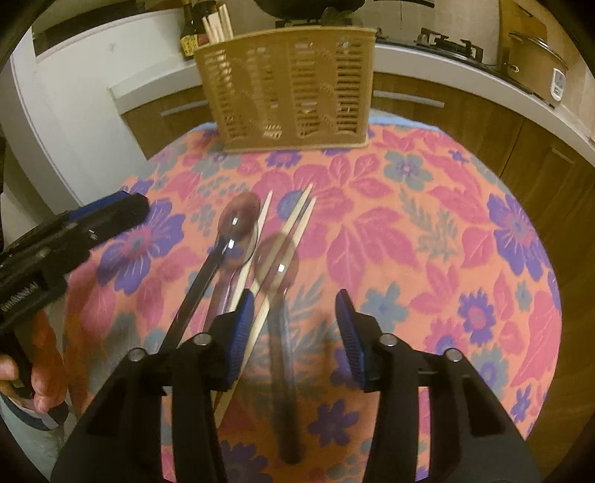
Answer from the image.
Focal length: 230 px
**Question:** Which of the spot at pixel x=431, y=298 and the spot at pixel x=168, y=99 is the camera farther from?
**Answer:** The spot at pixel x=168, y=99.

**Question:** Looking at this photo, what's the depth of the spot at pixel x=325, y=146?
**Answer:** About 9.9 inches.

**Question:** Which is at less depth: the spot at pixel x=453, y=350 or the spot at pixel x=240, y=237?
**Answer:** The spot at pixel x=453, y=350.

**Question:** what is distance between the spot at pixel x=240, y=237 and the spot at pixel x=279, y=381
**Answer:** About 4.6 inches.

